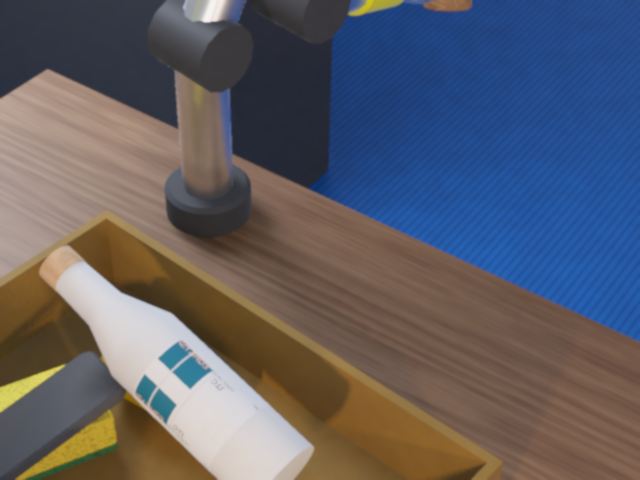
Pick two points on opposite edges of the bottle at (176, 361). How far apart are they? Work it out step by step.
True span ≈ 5.8 cm
Endpoints: (139, 401), (198, 339)
Span in pixels = √((198 − 139)² + (401 − 339)²) = 86 px
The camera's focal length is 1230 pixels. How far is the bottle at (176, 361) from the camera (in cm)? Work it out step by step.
Distance from the camera = focal length × true span / span in pixels = 1230 × 5.8 / 86 = 83.0 cm
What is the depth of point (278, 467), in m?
0.805
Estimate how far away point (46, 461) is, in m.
0.905
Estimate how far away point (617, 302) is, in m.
2.295
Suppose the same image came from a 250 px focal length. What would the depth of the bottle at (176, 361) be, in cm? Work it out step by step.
Distance from the camera = focal length × true span / span in pixels = 250 × 5.8 / 86 = 16.9 cm
